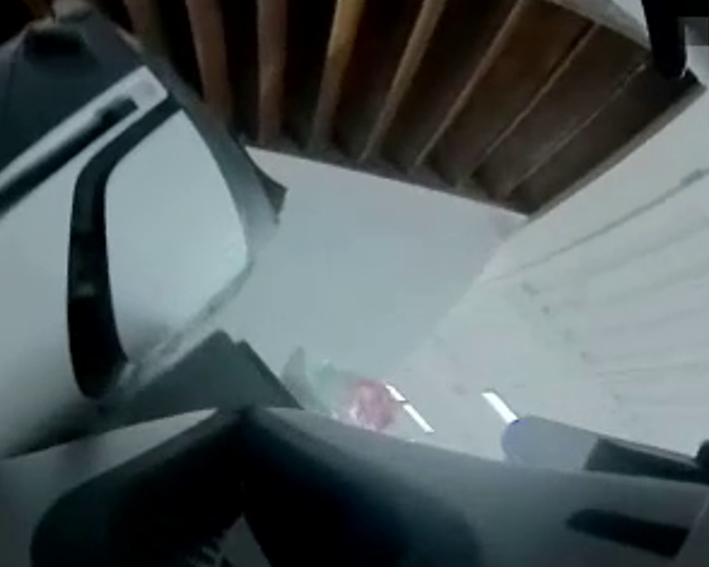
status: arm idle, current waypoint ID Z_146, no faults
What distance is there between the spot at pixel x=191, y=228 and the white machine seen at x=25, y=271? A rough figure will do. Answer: 0.3 m.
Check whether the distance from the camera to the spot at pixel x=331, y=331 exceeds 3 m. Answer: No.
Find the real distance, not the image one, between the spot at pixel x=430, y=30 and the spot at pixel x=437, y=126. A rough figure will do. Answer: 0.5 m.
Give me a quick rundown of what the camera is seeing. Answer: It's a tilted, hazy indoor view with white and black equipment parts along the left and bottom edges. A row of brown slats runs across the top, with pale surfaces in the middle and on the right. There's a blurry pinkish-red patch near the lower middle.
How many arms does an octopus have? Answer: Eight arms
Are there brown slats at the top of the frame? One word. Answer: Yes
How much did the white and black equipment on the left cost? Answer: Can't tell its cost from a photo.
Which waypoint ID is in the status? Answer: Z_146
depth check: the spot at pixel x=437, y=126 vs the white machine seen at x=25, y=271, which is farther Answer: The spot at pixel x=437, y=126.
